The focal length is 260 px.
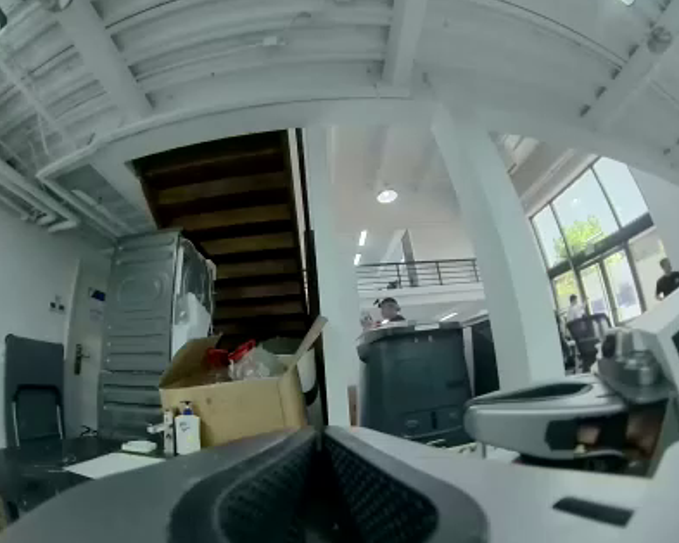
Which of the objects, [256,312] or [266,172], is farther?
[256,312]

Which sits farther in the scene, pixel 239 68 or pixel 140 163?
pixel 140 163

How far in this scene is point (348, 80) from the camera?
4.937 feet

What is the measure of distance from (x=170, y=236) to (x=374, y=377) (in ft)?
4.622

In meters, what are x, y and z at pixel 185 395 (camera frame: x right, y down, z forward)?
(-0.582, 0.468, 0.823)

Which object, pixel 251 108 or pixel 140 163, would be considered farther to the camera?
pixel 140 163

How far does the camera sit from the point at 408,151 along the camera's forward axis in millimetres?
2442

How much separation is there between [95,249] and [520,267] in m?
4.067

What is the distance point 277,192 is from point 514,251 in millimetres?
1713

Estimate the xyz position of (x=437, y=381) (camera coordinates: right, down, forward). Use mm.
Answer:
(499, 538, 1200)

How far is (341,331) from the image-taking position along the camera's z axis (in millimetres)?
1174

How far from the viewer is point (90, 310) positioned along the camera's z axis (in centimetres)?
225.1

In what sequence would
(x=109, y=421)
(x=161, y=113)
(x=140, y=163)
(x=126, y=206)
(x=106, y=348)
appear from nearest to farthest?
(x=109, y=421) → (x=106, y=348) → (x=161, y=113) → (x=140, y=163) → (x=126, y=206)

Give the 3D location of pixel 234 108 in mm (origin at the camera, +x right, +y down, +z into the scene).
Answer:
(-628, -1028, 1409)

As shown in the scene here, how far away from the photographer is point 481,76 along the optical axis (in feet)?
5.312

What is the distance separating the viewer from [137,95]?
125.7 centimetres

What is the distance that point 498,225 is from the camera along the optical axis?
1.153m

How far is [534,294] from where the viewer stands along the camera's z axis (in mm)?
1035

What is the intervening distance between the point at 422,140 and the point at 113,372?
3.006 metres

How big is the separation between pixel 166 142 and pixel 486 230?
2.071 m

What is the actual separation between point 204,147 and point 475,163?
1.911m

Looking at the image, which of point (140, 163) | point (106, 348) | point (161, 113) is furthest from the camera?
point (140, 163)

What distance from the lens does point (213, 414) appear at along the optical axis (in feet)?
2.658
